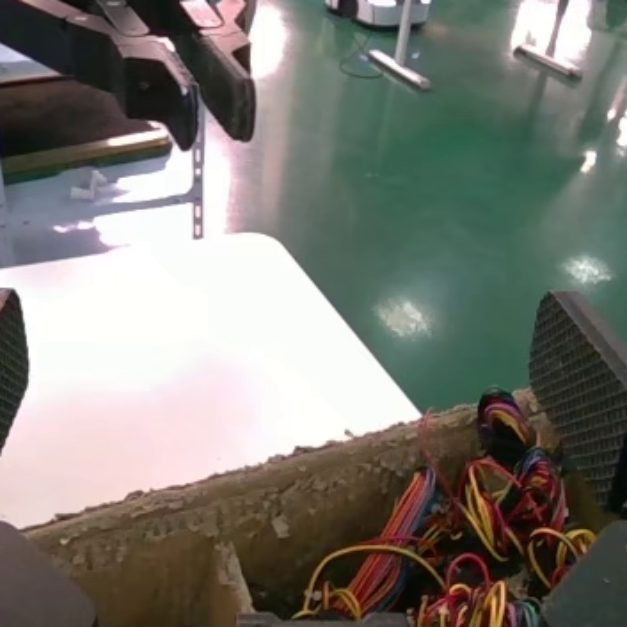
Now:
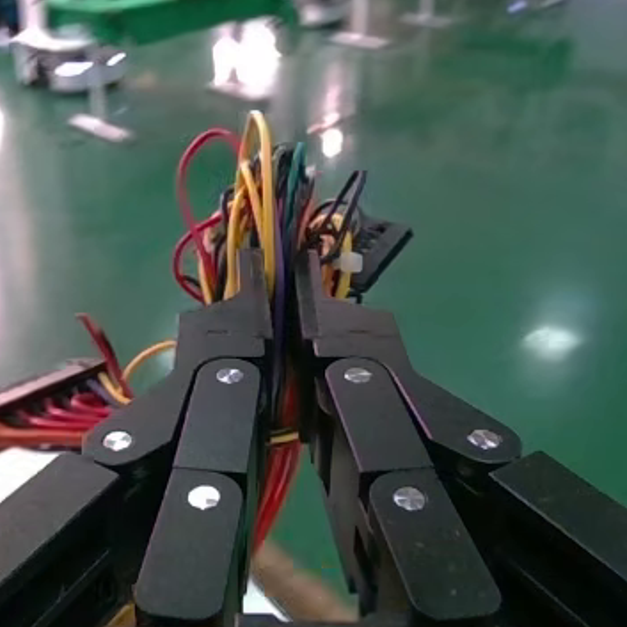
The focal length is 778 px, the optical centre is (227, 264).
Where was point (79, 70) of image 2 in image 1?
[385, 5]
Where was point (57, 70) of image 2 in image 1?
[364, 1]
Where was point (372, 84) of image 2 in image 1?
out of view
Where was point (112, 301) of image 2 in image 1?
[383, 239]
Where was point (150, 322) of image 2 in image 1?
[418, 269]
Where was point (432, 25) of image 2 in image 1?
out of view
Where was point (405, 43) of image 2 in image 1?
out of view
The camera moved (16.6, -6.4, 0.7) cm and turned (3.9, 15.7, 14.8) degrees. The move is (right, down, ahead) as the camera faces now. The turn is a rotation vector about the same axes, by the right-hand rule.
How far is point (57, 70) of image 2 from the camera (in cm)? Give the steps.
Match in image 1: (364, 1)
Lens distortion: small
Corrected for the turn = (364, 1) rotated by (-3.9, -15.7, -14.8) degrees = (87, 60)
Shift in x = 87 − 57 = 30 px
Pixels from centre = 87 − 227 = -140 px
Depth = (focal length × move right − pixels from centre × move ahead) / shift = (778 × 16.6 − (-140) × 0.7) / 30 = (12914.8 − (-98)) / 30 = 13012.8 / 30 = 433.8 cm
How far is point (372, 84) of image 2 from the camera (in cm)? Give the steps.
Match in image 1: out of view, so can't triangulate
Estimated depth ≈ 443.4 cm
